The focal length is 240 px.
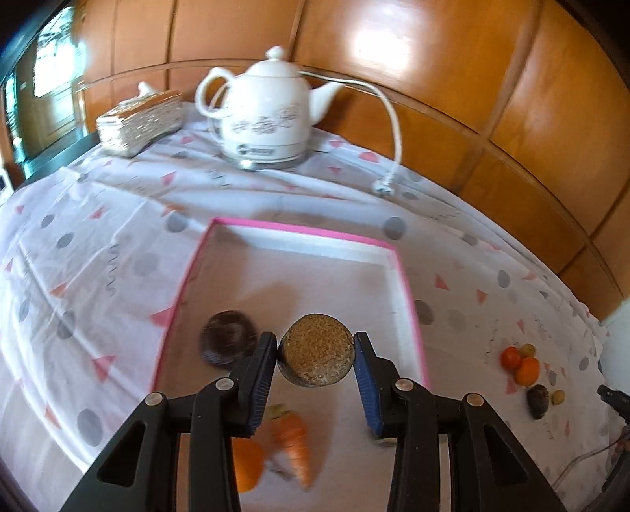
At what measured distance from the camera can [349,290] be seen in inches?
9.04

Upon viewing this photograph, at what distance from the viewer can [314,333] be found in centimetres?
11.0

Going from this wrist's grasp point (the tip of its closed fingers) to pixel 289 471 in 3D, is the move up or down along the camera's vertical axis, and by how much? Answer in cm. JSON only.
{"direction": "down", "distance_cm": 9.9}

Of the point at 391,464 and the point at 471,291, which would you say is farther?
the point at 471,291

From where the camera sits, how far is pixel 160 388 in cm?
12.4

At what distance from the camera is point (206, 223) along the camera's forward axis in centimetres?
24.9

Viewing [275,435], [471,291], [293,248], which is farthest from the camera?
[471,291]

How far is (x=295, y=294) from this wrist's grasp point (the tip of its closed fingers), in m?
0.09

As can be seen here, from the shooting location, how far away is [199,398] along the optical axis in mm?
62

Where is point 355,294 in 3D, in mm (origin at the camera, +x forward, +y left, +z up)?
(228, -41, -19)

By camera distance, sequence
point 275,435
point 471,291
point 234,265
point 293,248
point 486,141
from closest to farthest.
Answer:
point 275,435 < point 234,265 < point 293,248 < point 471,291 < point 486,141

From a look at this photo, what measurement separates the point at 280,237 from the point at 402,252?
15.2cm

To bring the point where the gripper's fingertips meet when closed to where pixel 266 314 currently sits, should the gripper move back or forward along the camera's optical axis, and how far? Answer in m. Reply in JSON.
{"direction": "forward", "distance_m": 0.066}

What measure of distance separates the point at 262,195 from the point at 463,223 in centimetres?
34.4

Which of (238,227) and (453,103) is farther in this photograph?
(453,103)

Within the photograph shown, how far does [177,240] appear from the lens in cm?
22.9

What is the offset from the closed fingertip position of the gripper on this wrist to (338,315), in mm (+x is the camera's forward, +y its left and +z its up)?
(80, -23, -1)

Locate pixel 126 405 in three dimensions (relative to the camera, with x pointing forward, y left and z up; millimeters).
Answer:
(121, 141, -99)

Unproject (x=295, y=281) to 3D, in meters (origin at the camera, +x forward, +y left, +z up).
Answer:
(0.223, 0.016, -0.007)

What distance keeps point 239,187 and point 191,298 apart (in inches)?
6.92

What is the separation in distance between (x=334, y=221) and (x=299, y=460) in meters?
0.25

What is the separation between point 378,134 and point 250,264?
1.154 feet

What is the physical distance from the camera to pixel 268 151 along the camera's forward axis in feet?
1.07

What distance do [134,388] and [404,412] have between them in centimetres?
18.4

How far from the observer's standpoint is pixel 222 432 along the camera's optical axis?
1.96 inches

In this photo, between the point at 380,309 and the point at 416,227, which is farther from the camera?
the point at 416,227

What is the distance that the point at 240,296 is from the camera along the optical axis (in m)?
0.20
